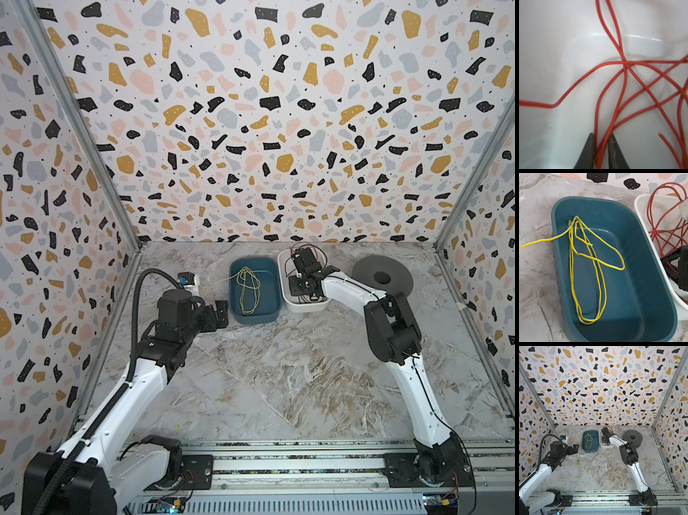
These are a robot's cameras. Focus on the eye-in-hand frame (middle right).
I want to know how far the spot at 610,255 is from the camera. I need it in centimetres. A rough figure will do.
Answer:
about 39 centimetres
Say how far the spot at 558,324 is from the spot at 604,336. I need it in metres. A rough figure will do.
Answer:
about 0.07 metres
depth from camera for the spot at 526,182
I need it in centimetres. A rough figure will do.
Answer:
about 41 centimetres
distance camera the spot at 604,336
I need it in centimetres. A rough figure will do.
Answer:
about 30 centimetres
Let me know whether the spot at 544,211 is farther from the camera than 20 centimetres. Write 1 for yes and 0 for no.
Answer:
1
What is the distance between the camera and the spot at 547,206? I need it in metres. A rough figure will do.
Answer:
about 0.40 metres
